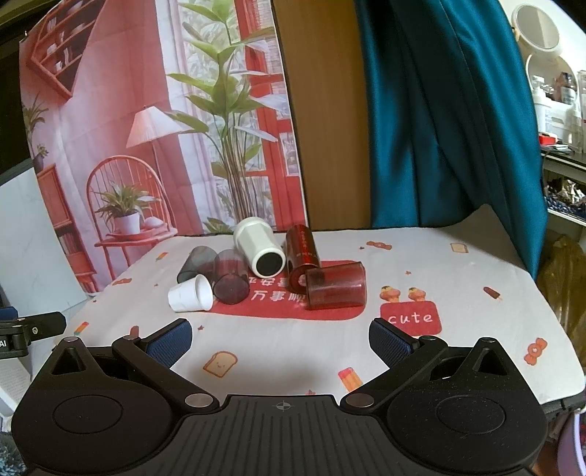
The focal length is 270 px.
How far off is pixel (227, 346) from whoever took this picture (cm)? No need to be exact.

Approximately 39 cm

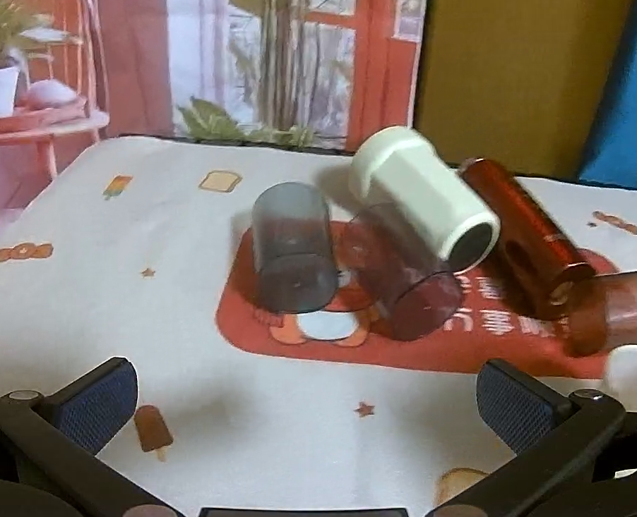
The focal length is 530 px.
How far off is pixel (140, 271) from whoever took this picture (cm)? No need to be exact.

Approximately 43 cm

